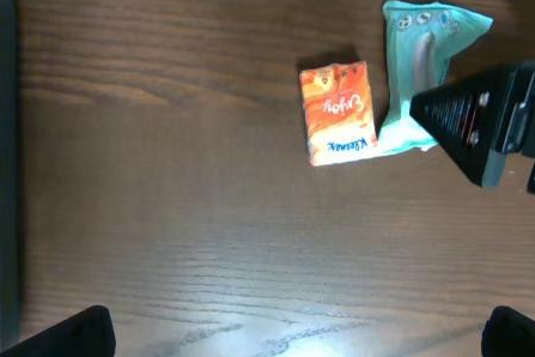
Which direction, left or right, is a sideways-moving arm going if it passes over the teal wrapper before the small orange packet at pixel (335, 84)? -> Left.
Keeping the small orange packet at pixel (335, 84) visible while masking the teal wrapper, from which side of the image should a card slide in: right or left? -> Right.
Moving your eyes downward from the top of the picture, which do you hit first: the small orange packet at pixel (335, 84) or the teal wrapper? -> The teal wrapper.
